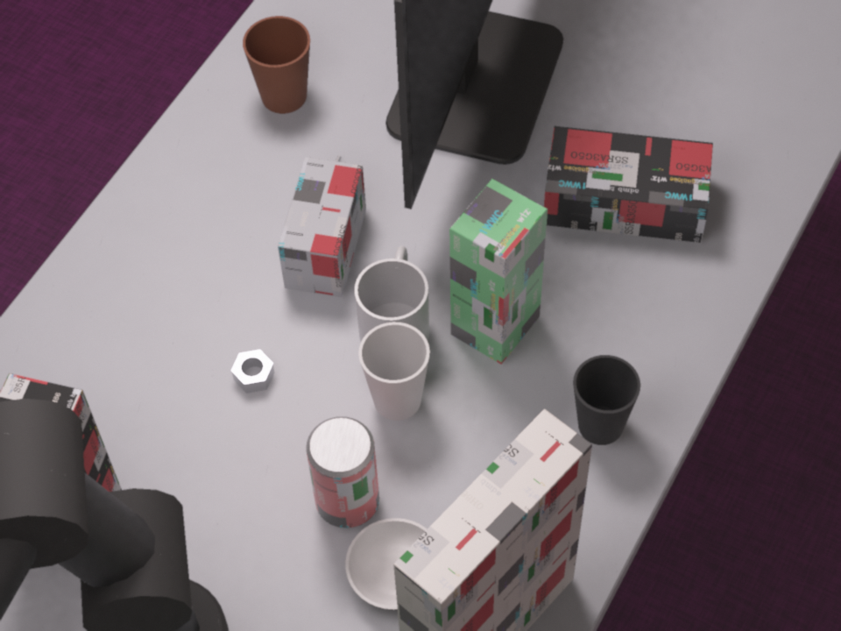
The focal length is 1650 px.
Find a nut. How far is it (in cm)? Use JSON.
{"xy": [248, 363], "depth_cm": 177.3}
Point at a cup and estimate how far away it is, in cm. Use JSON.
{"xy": [607, 393], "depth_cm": 172.4}
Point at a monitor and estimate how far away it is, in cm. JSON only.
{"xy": [484, 76], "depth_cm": 197.9}
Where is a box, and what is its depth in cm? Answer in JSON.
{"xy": [497, 270], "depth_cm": 163.2}
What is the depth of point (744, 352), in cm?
257.3
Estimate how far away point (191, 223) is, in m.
1.89
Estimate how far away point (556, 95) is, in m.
1.97
